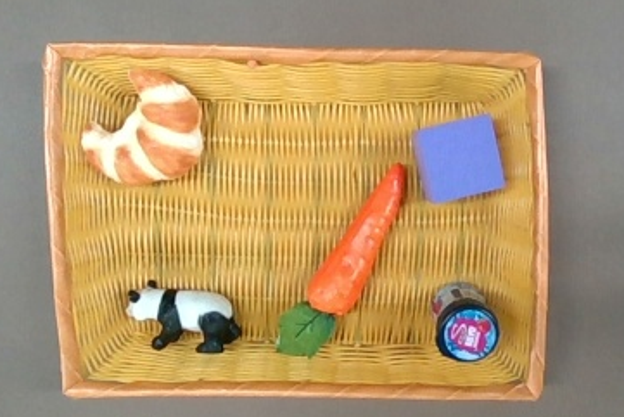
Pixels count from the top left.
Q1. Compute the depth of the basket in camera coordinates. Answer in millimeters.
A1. 590 mm.

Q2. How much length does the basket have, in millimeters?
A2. 397 mm.

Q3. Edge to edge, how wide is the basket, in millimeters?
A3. 277 mm.

